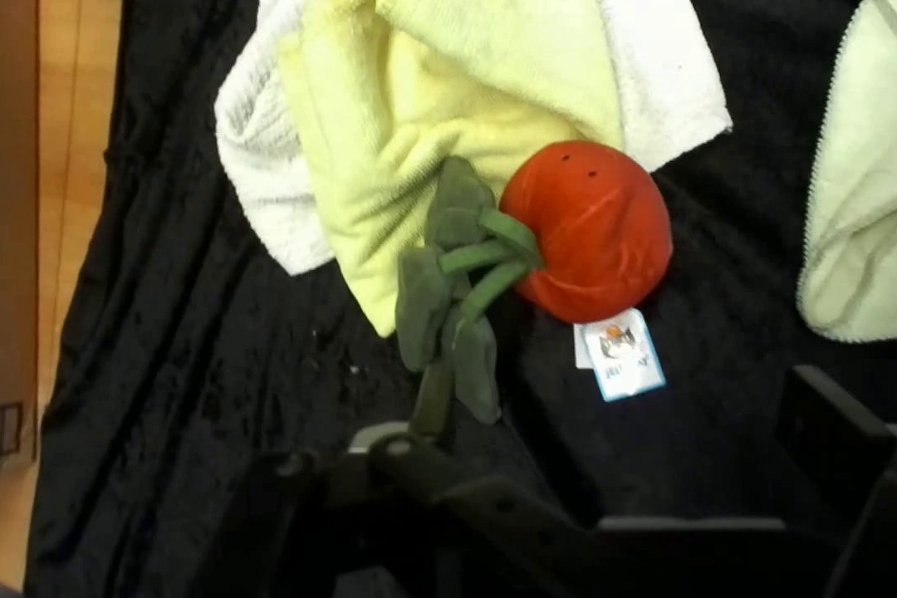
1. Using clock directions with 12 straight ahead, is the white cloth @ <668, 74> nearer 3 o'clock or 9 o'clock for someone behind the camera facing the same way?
3 o'clock
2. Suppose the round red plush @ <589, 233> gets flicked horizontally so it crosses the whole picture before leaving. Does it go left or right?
left
